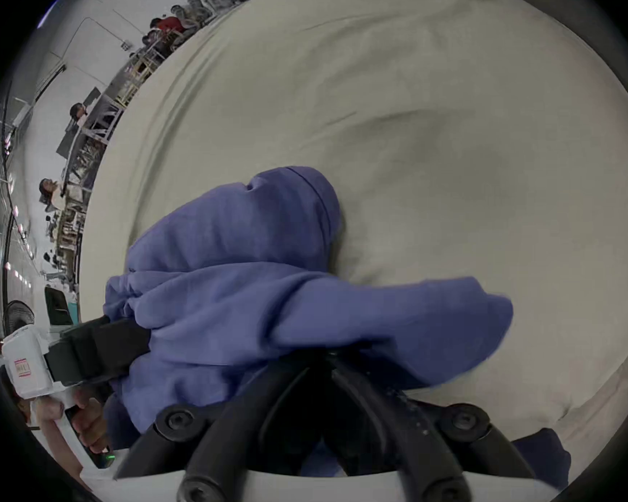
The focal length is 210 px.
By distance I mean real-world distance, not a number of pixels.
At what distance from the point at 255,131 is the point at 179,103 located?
9.49 inches

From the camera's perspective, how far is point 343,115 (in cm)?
13.3

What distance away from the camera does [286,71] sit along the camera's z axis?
0.160 metres

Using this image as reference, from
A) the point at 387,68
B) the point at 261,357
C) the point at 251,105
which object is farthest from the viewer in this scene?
the point at 251,105

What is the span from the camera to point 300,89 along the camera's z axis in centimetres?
15.1

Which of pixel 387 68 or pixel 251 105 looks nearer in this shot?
pixel 387 68

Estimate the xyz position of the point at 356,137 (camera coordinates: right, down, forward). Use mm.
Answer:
(30, -81, 131)

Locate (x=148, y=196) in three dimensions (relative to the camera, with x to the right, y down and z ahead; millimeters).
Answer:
(-227, -71, 216)

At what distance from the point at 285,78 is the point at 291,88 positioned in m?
0.023

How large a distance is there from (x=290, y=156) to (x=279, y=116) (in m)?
0.049

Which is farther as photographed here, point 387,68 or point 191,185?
point 191,185

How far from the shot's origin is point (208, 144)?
0.606 feet

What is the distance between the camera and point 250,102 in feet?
0.568

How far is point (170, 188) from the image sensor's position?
19.6 centimetres

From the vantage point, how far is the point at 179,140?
0.685 feet

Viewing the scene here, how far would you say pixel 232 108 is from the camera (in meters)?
0.182

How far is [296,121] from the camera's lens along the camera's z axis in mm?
149

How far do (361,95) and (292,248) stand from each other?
13.2 cm

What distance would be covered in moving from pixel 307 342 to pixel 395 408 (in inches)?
1.72

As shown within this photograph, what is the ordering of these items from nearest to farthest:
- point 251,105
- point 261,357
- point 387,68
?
point 261,357 → point 387,68 → point 251,105

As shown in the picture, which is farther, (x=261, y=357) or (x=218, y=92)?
(x=218, y=92)

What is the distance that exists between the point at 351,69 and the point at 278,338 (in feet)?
0.688

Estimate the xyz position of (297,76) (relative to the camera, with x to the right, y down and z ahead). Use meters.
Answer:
(-0.019, -0.171, 0.154)
